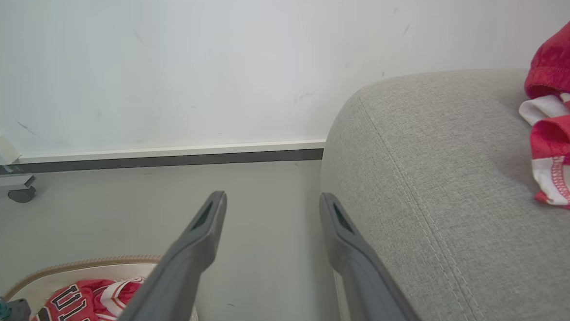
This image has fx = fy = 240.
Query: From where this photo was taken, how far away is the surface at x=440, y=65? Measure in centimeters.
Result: 56.8 cm
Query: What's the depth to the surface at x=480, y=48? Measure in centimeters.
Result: 54.3 cm
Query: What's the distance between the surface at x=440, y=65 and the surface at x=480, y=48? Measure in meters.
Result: 0.085 m
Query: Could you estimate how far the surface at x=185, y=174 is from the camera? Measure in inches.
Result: 28.4 in
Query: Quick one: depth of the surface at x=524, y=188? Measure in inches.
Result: 6.5 in
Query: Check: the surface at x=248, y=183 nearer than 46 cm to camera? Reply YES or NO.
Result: NO
